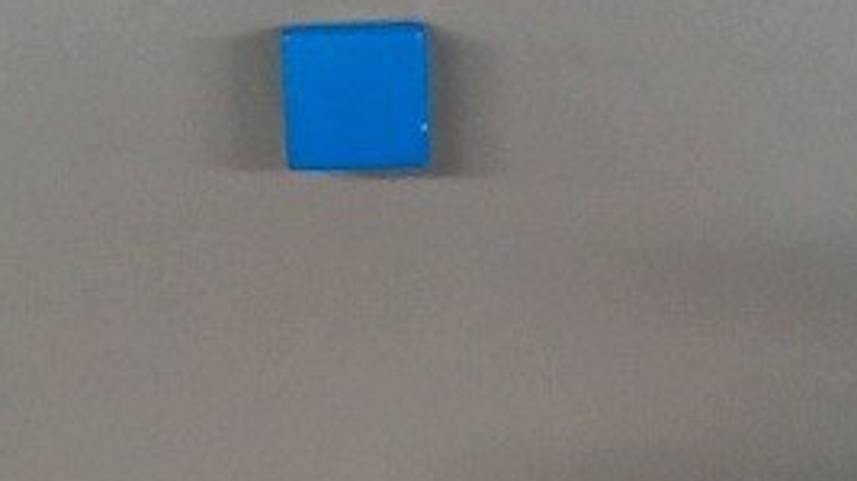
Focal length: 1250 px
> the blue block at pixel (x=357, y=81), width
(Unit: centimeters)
5.0 centimeters
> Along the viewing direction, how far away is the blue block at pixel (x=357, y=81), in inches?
16.9 inches
